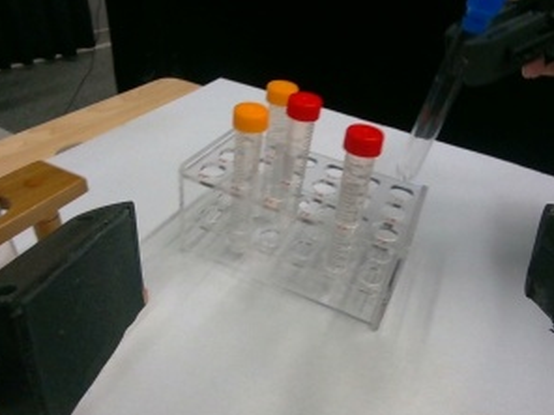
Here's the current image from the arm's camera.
camera to the point at (68, 23) distance pls
Answer in inches. Format: JSON -> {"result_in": 84.4}
Which one is more distant from the lens: the point at (551, 260) or the blue cap at (485, 4)? Format: JSON -> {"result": "blue cap at (485, 4)"}
What distance is the point at (90, 400) from the camera at in inches? Format: JSON -> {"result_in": 8.4}
The point at (90, 400) is how far from the wooden rack at (2, 199) in inches? Format: JSON -> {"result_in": 4.4}
How far from the camera would you say the wooden rack at (2, 199) is in inches? Format: JSON -> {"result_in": 8.1}
In terms of distance to the camera, which is greater: the point at (549, 371) or the point at (431, 290)? Format: JSON -> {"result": "point at (431, 290)"}
What's the distance to the point at (483, 36) from the camera position in inches? Format: JSON -> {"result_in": 7.6}
Compute the depth of the point at (234, 58) in camera coordinates. Answer in inches. Format: JSON -> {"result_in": 51.2}
